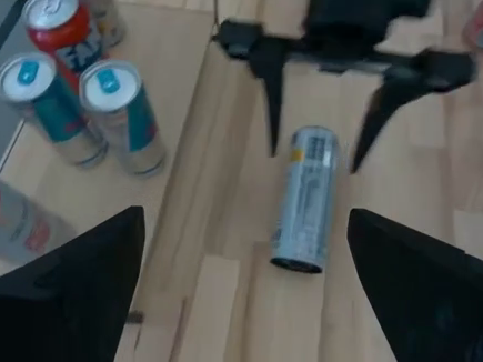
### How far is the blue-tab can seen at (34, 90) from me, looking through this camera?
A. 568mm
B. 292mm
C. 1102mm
B

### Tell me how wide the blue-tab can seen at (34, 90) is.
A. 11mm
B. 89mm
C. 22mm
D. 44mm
D

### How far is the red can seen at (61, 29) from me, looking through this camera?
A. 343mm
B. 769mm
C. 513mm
A

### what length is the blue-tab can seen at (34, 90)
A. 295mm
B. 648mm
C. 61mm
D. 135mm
D

